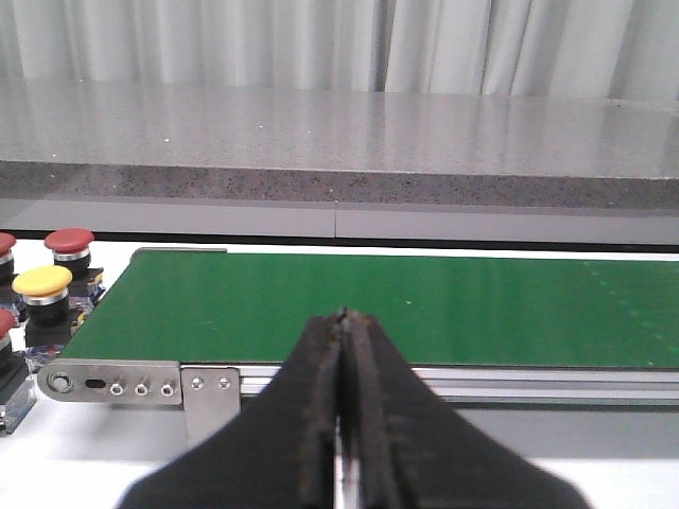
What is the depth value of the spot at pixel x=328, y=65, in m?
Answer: 1.136 m
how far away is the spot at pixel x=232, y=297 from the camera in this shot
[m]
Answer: 0.377 m
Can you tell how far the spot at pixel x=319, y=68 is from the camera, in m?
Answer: 1.137 m
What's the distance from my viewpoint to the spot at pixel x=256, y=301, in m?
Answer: 0.374 m
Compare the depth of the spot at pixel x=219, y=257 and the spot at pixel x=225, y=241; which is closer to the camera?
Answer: the spot at pixel x=219, y=257
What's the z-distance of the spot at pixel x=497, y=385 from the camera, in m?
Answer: 0.315 m
